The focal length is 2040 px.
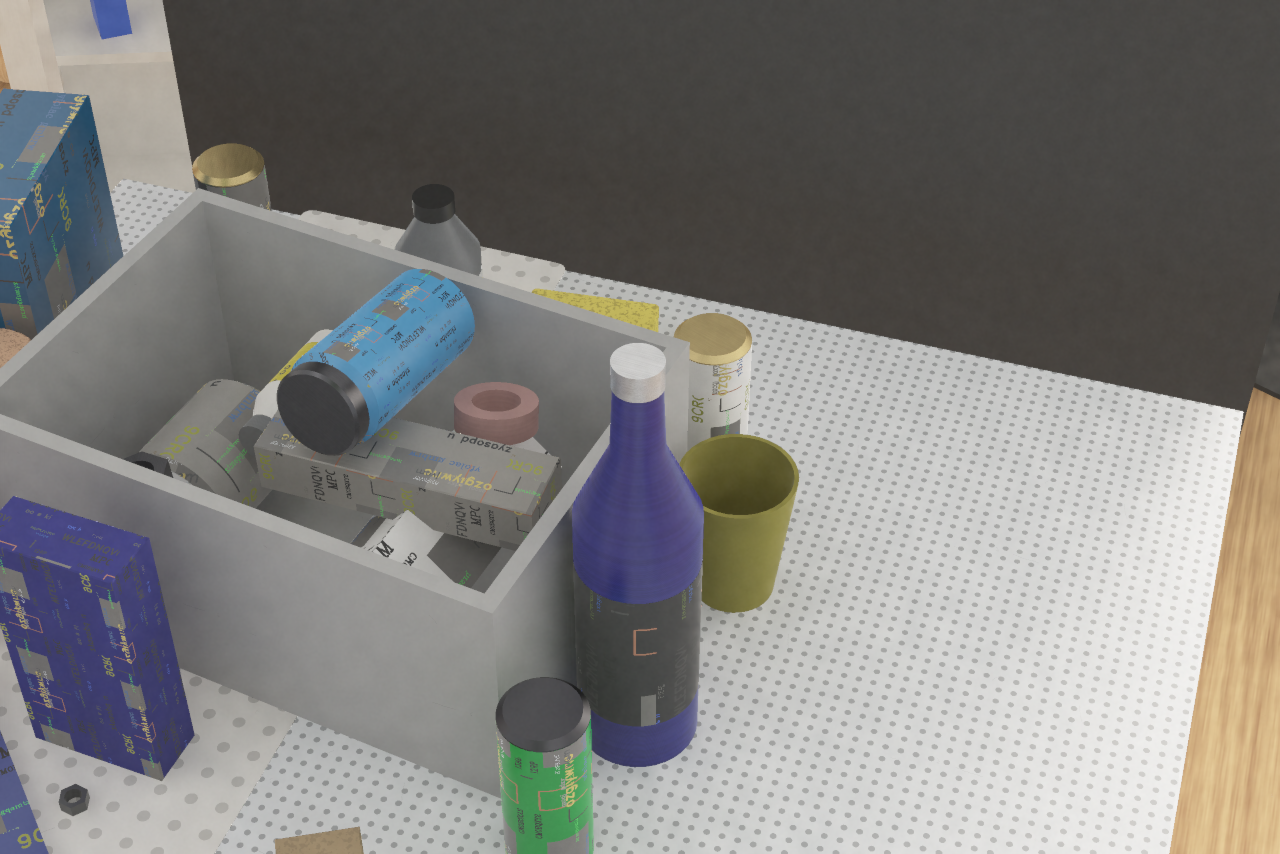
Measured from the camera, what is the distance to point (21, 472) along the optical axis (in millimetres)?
1266

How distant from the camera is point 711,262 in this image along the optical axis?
5.731 feet

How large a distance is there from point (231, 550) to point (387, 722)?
14.5 cm

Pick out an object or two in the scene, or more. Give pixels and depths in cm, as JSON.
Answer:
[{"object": "cup", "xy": [741, 540], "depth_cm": 130.6}]

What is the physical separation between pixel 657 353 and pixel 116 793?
1.481 feet

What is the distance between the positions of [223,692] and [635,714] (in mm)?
277

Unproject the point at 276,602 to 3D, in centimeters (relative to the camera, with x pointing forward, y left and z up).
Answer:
(122.8, 21.9, -10.6)

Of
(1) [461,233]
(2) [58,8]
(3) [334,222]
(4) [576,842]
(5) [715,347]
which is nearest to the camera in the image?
(4) [576,842]

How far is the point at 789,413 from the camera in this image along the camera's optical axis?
151.2cm

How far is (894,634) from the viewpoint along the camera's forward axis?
1352 mm

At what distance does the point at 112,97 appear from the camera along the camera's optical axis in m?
2.678

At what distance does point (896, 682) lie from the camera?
1321 mm

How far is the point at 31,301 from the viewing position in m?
1.376

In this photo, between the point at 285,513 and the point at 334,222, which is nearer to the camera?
the point at 285,513

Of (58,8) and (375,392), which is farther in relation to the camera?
(58,8)

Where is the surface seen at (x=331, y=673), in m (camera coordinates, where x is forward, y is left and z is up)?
(1.250, 0.189, -0.151)

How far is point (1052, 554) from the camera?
55.35 inches

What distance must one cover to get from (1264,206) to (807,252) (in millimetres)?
371
